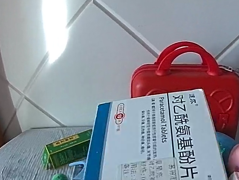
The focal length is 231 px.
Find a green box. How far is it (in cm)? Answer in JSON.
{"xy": [67, 150], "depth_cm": 60.6}
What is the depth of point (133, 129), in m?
0.12
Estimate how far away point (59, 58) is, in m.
0.68
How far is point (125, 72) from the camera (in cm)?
71.8
